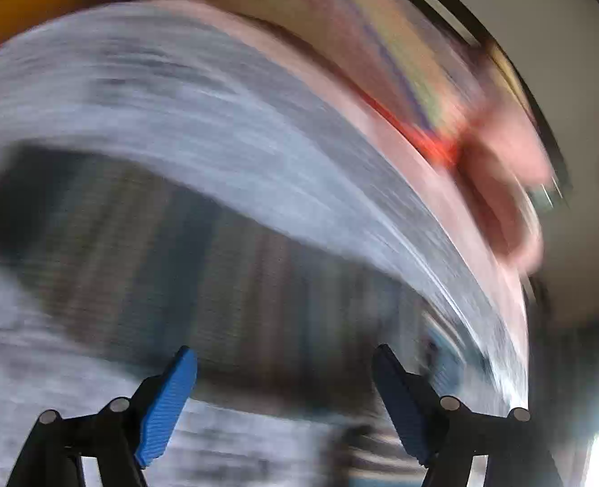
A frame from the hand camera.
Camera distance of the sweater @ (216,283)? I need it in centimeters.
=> 20.8
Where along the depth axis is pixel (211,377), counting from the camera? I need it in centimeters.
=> 17.5
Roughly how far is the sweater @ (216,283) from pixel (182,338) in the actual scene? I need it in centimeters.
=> 5.1
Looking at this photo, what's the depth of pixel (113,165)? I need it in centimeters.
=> 19.1
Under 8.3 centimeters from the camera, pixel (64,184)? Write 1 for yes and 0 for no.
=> 0
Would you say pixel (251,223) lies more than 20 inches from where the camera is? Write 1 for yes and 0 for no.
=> 0
